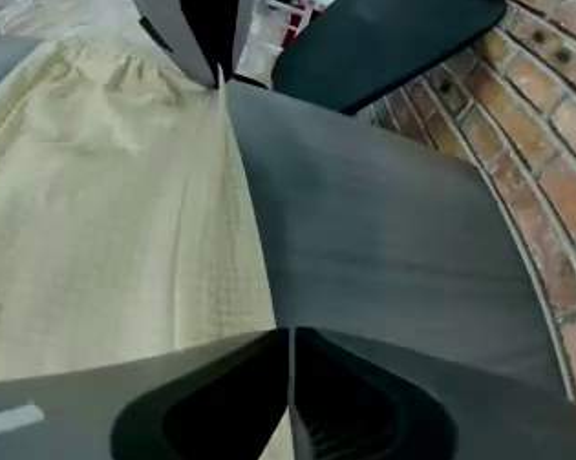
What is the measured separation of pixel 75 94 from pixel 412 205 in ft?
1.058

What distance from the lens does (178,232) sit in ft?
0.518

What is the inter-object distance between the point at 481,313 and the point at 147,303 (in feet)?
0.867

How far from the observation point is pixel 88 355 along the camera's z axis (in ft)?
0.357

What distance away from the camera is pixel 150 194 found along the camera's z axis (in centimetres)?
16.2

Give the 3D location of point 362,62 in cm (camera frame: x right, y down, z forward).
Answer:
(13.3, -29.3, 42.1)

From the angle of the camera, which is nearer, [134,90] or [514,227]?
[134,90]

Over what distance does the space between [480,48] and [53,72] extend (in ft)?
2.033

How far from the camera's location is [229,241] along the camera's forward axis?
169mm

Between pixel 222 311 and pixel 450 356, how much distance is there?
17.1 centimetres

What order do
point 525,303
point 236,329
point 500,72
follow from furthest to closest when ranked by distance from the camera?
point 500,72
point 525,303
point 236,329

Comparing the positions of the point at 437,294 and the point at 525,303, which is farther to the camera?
the point at 525,303

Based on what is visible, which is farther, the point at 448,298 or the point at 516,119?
the point at 516,119

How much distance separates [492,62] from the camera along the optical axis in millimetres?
345

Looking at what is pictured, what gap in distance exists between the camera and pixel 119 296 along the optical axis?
0.126 m

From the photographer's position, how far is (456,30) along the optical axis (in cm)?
28.8

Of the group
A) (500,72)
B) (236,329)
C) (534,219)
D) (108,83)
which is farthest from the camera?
(500,72)

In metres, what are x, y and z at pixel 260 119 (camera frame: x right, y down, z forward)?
(-0.027, -0.105, 0.248)

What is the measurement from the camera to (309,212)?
0.691 feet

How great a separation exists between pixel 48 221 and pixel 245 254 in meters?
0.116

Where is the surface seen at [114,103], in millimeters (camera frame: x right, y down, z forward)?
(-141, -98, 186)

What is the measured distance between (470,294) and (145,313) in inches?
10.13

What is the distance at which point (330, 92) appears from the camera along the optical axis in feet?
1.544
